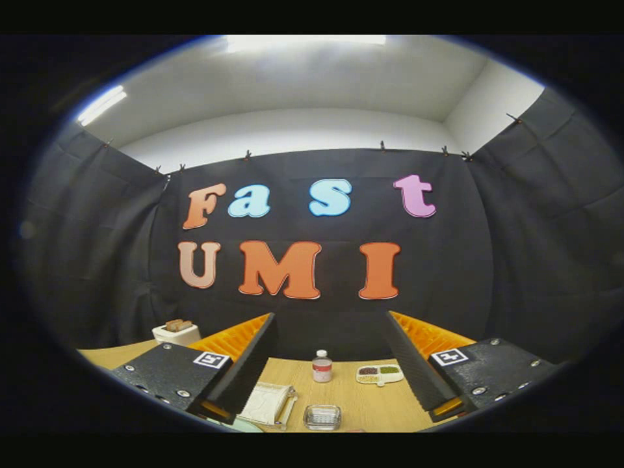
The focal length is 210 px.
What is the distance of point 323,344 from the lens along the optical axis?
0.757 metres

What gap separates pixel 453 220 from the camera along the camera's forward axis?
804 millimetres

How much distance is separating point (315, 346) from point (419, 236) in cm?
68.2

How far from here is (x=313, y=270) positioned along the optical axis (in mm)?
835

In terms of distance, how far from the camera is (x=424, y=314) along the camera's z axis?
72.7 cm

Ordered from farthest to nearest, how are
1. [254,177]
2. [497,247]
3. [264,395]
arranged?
[254,177] → [497,247] → [264,395]

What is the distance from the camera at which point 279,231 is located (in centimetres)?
90.6

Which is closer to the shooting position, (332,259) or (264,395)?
(264,395)

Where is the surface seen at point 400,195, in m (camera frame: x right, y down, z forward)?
(0.384, -0.199, 0.868)

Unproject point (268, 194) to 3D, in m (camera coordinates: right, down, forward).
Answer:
(-0.206, -0.211, 0.966)

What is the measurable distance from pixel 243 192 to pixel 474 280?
3.876ft

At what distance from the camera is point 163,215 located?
1.048 meters

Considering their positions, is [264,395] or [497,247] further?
[497,247]

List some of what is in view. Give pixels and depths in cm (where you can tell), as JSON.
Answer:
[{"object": "light wooden table", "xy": [357, 403]}, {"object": "small red-labelled bottle", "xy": [322, 366], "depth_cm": 57.1}, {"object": "two-part snack tray", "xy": [379, 373], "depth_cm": 60.4}, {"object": "white ribbed dish rack", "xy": [270, 403]}, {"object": "clear glass dish", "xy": [322, 416]}]

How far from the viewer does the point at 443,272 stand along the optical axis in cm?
75.9

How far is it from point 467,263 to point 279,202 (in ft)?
2.972

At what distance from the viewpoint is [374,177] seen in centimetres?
90.8

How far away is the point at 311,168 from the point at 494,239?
0.962 m
